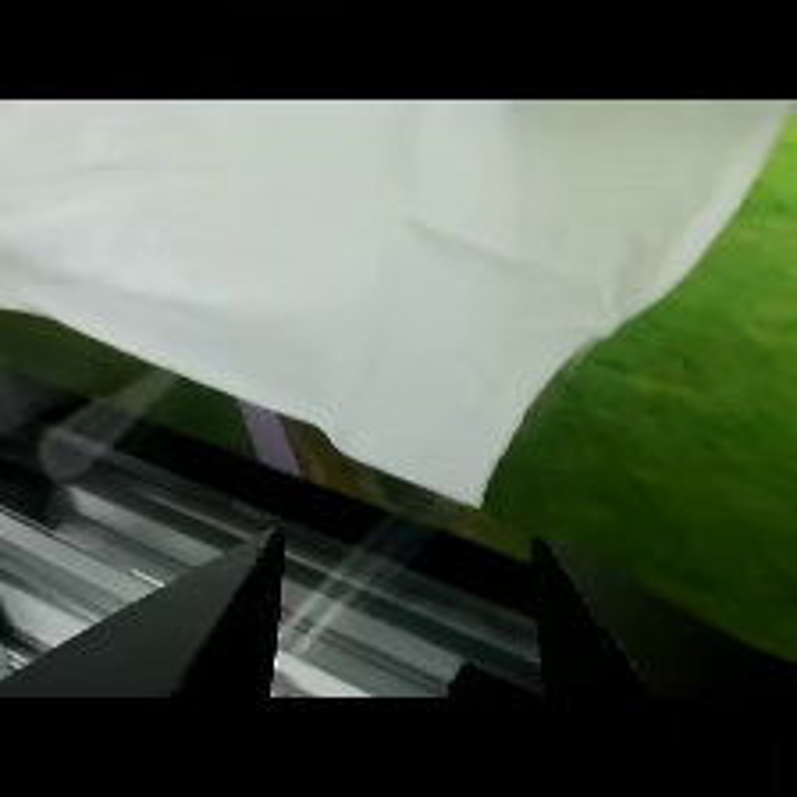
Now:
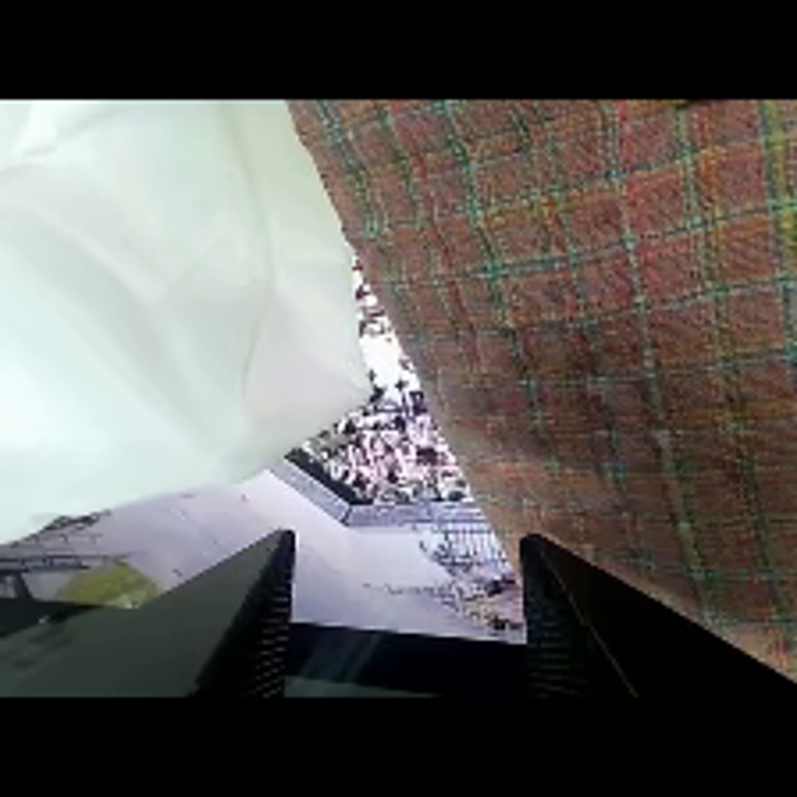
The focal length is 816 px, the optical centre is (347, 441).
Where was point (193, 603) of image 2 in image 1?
on the gripper
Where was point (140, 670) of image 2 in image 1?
on the gripper
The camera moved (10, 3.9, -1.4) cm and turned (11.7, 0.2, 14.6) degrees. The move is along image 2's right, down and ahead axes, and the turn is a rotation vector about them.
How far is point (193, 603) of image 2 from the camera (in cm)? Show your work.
Match in image 1: it moves with the camera, so can't triangulate
Depth ≈ 13.3 cm
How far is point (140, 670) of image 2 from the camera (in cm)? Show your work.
Match in image 1: it moves with the camera, so can't triangulate
Depth ≈ 10.9 cm
